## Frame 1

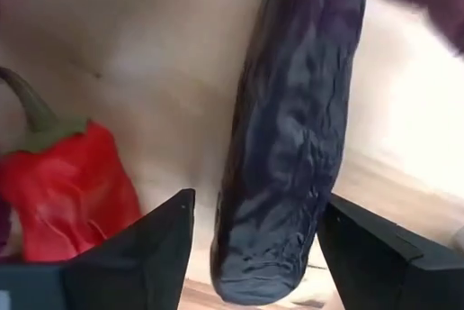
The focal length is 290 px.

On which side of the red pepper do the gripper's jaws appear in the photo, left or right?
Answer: Right.
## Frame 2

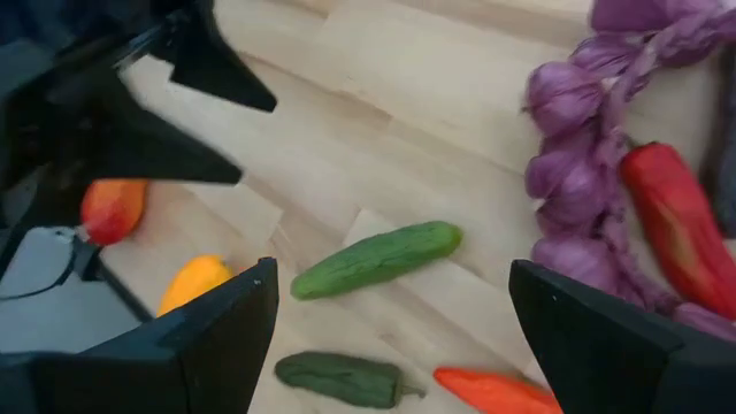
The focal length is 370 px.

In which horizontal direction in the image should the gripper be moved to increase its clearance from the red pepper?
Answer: Left.
